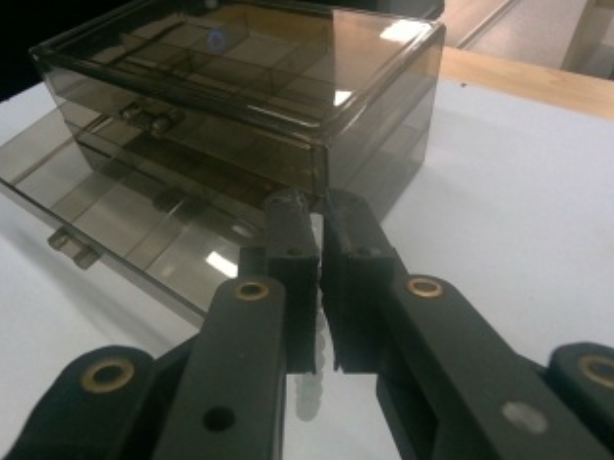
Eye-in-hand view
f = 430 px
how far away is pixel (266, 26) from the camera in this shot 30.5 cm
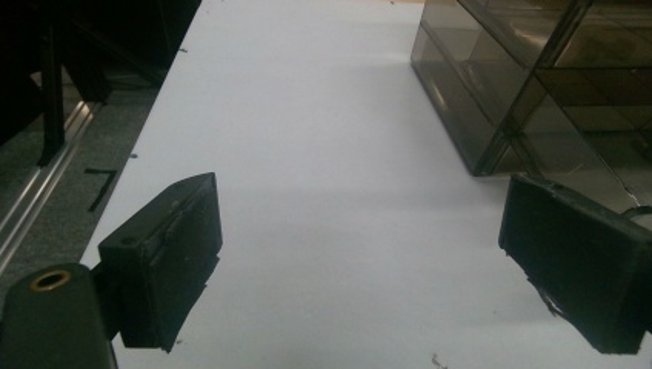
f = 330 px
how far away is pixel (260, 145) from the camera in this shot 21.5 cm
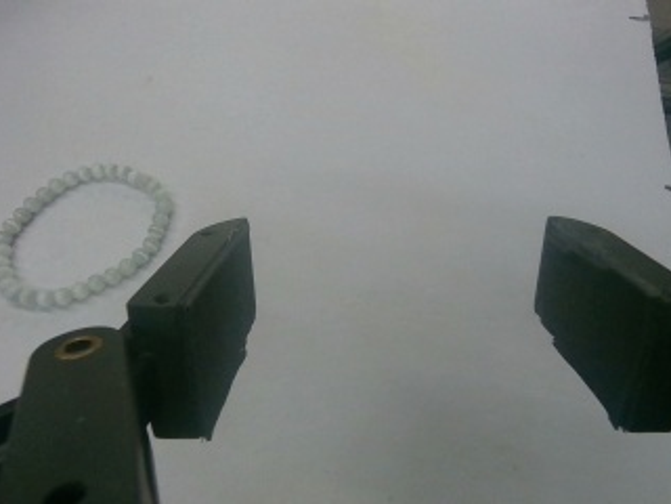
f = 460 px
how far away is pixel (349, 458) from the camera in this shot 13.6 cm
